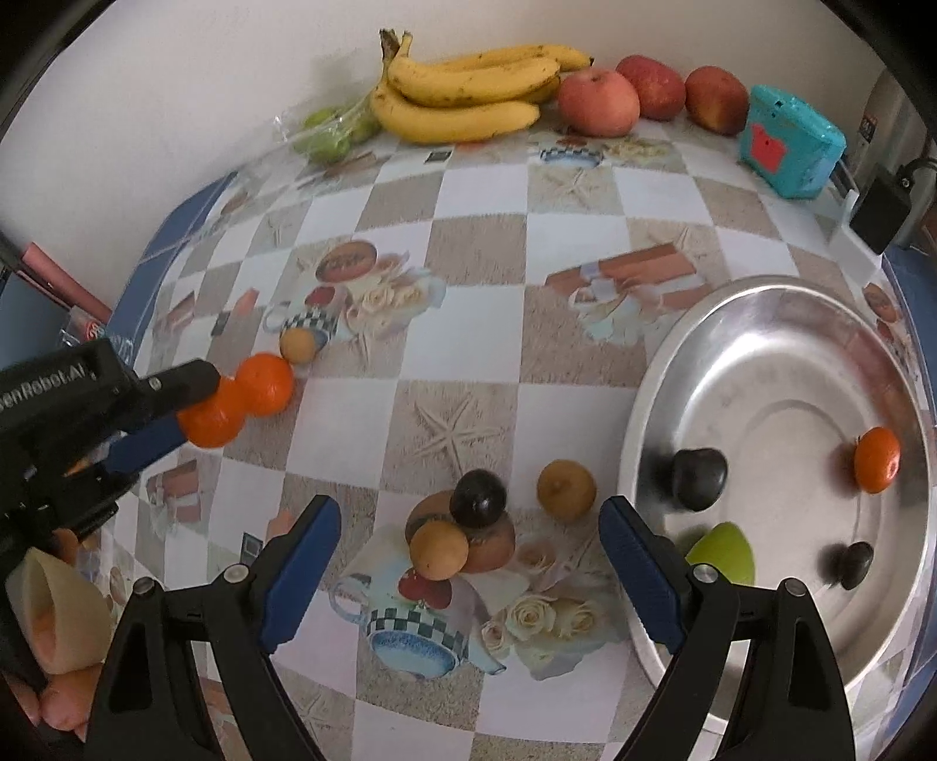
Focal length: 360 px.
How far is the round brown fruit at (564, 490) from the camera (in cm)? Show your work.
True size ≈ 2.4 cm
Endpoints: (545, 510), (586, 469)
Apparent size = sqrt((586 - 545)^2 + (510 - 469)^2) = 58 px
Depth = focal length * true size / apparent size = 360 * 2.4 / 58 = 14.9 cm
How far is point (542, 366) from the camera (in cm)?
18.0
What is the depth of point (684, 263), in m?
0.179
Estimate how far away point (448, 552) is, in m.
0.141
